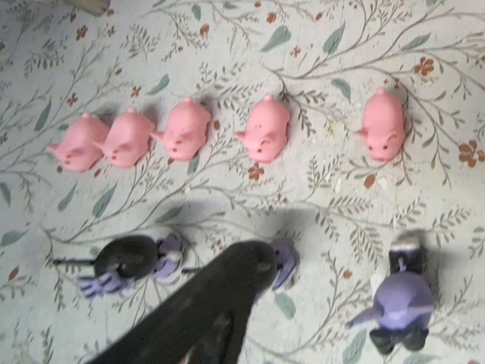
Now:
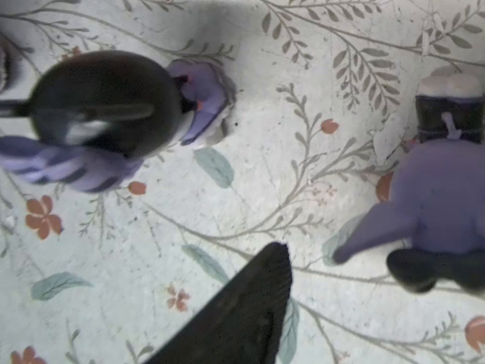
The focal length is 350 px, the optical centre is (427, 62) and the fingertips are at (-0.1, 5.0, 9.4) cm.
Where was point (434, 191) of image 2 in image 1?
[391, 295]
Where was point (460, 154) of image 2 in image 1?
[403, 277]
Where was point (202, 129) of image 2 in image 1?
[283, 280]
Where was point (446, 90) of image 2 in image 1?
[402, 246]
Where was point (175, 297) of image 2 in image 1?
out of view
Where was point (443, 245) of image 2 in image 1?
[395, 324]
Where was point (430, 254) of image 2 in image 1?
[389, 330]
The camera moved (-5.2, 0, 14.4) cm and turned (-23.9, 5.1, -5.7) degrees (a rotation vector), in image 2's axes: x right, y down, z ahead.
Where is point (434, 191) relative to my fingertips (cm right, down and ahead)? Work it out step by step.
Match in image 1: (391, 295)
Lens distortion: small
Corrected for the turn = (391, 295) rotated by (23.9, -5.1, 5.7) degrees = (354, 119)
Shift in x = 354 - 434 = -80 px
Pixels from centre = 354 - 427 = -73 px
Depth = (focal length * move right - pixels from centre * move ahead) / shift = (350 * (-5.2) - (-73) * 14.4) / (-80) = (-1820 - (-1051.2)) / (-80) = -768.8 / (-80) = 9.6 cm
Right of the camera: about 0.2 cm
Down from the camera: about 3.3 cm
From the fingertips = (right, down, depth) - fingertips = (0.2, 3.3, 9.6) - (-0.1, 5.0, 9.4) = (0.3, -1.7, 0.2) cm
Between the fingers? maybe
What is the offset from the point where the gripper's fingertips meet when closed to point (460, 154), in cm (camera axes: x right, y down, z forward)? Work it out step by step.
Match in image 1: (403, 277)
Lens distortion: small
Corrected for the turn = (403, 277) rotated by (23.9, -5.1, 5.7) degrees = (365, 106)
Shift in x = 365 - 460 = -95 px
Pixels from centre = 365 - 427 = -62 px
Depth = (focal length * move right - pixels from centre * move ahead) / shift = (350 * (-5.2) - (-62) * 14.4) / (-95) = (-1820 - (-892.8)) / (-95) = -927.2 / (-95) = 9.8 cm
Right of the camera: about 0.9 cm
Down from the camera: about 2.4 cm
From the fingertips = (right, down, depth) - fingertips = (0.9, 2.4, 9.8) - (-0.1, 5.0, 9.4) = (1.0, -2.6, 0.4) cm
Between the fingers? no
